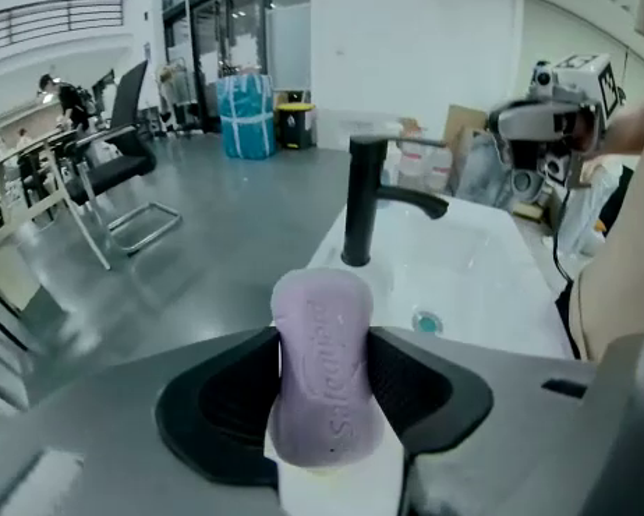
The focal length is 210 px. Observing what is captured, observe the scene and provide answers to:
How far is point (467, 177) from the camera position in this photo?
5.958ft

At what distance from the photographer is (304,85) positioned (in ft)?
8.15

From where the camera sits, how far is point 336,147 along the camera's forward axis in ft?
8.22

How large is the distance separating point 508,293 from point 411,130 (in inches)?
92.52

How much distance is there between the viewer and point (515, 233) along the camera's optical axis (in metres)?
0.37

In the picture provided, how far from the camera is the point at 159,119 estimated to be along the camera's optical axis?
10.420 ft

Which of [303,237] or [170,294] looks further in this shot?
[303,237]

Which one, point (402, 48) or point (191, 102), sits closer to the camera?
point (402, 48)

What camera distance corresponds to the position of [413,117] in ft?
6.64

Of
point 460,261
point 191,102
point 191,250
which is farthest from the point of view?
point 191,102

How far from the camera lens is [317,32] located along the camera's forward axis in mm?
1665

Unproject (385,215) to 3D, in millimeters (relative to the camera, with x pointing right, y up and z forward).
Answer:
(129, 85, 409)

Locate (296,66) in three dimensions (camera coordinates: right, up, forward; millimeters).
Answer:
(-398, 2774, 2314)

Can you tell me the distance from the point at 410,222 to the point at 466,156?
206.8cm

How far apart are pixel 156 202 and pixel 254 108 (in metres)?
1.34

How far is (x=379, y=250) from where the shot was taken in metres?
0.33

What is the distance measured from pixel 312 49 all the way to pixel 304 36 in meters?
0.58

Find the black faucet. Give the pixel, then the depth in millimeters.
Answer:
(363, 200), 236 millimeters
